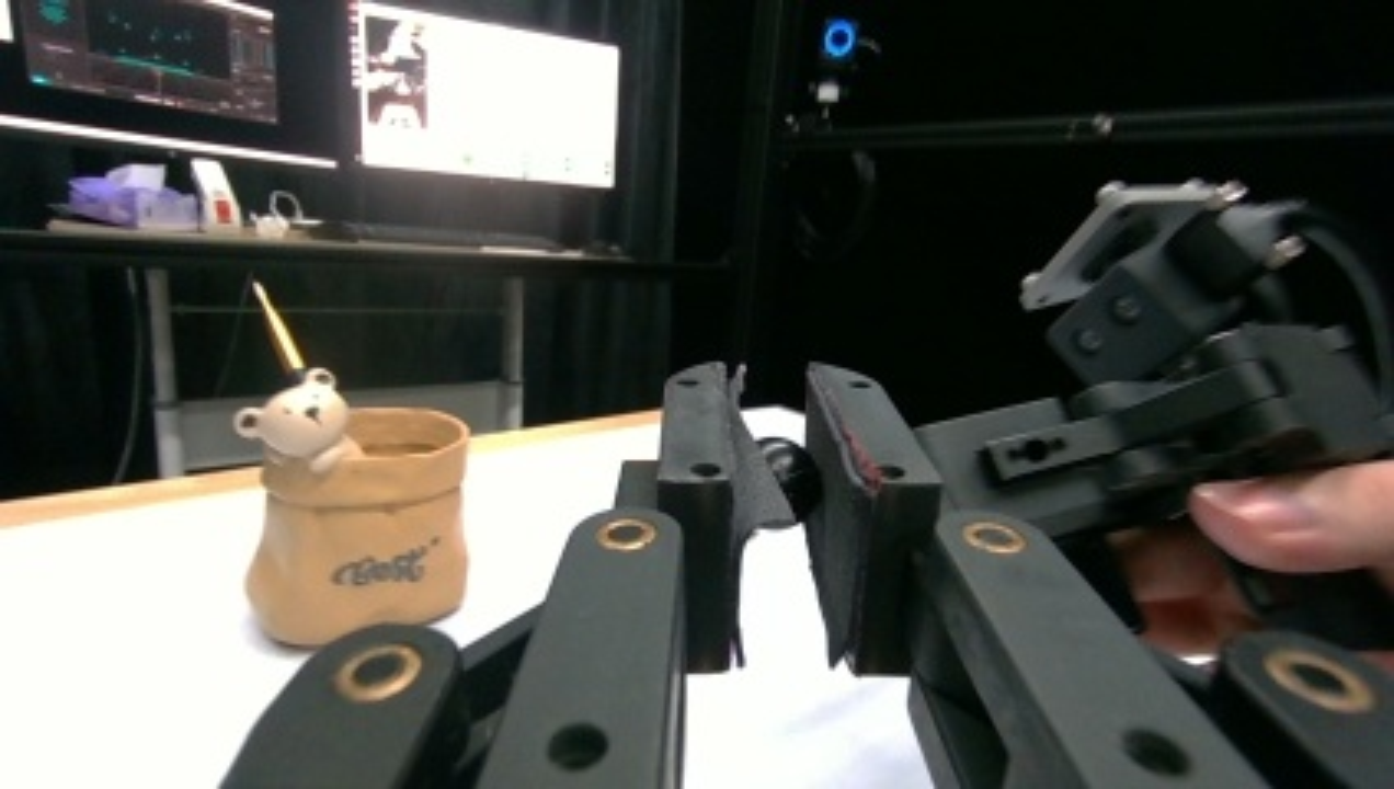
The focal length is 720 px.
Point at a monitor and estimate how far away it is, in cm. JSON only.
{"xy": [484, 96], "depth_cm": 173.2}
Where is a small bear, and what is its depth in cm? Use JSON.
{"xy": [297, 422], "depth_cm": 24.5}
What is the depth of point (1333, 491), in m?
0.144
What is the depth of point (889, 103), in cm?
148.6
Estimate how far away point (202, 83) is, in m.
1.419
